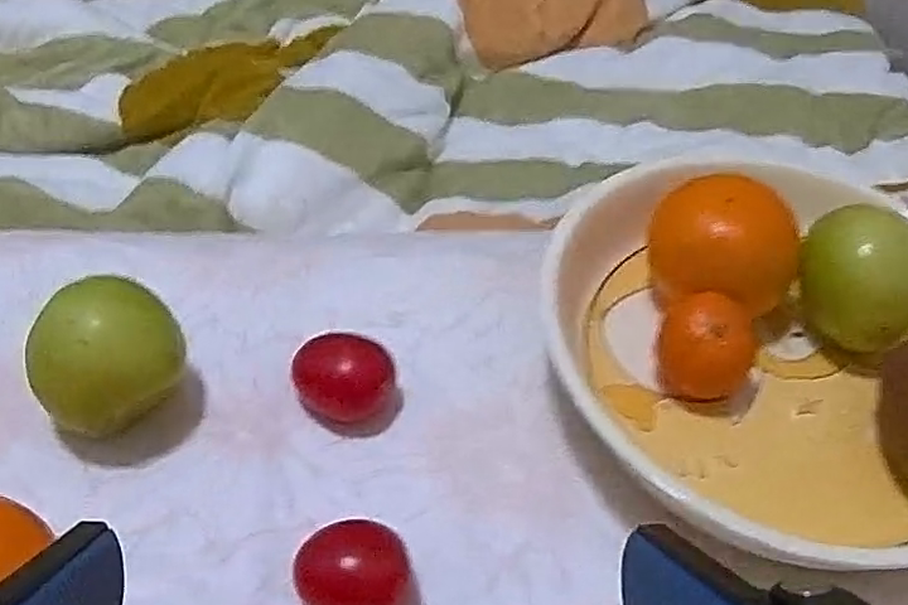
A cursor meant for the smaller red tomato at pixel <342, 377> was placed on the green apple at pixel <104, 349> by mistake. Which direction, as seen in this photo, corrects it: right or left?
right
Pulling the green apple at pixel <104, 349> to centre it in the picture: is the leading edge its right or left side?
right
